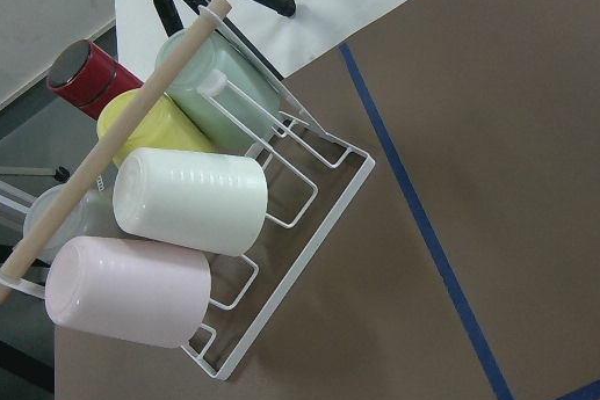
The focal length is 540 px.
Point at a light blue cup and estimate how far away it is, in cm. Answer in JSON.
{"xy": [217, 70], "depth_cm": 37.4}
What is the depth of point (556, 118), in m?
0.42
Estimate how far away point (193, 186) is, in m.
0.36
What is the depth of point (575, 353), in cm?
34.2
